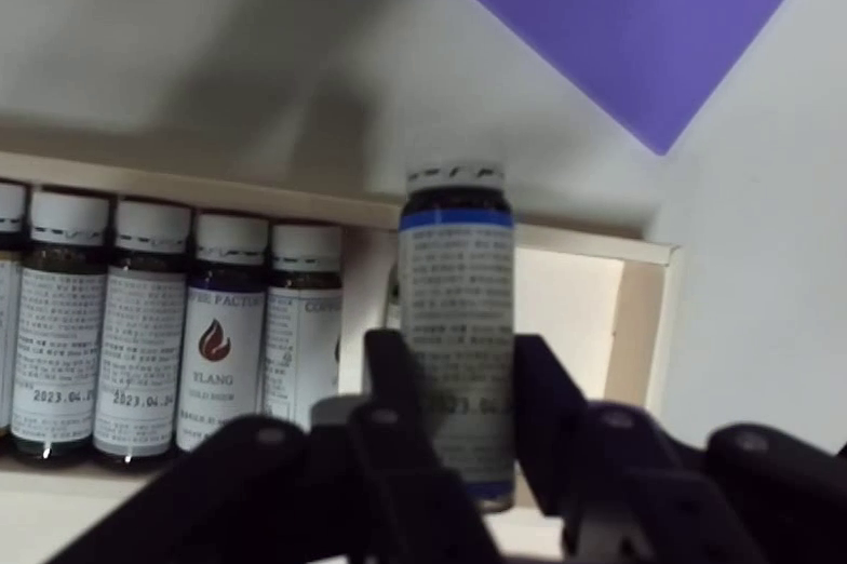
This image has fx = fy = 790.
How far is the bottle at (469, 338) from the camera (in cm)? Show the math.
Actual size ≈ 2.2 cm
Edge pixels: (405, 338), (512, 338)
Apparent size = 512 - 405 = 107 px
Depth = focal length * actual size / apparent size = 790 * 2.2 / 107 = 16.2 cm
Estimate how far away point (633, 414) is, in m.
0.13
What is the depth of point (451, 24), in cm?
25.5
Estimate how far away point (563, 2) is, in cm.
25.8
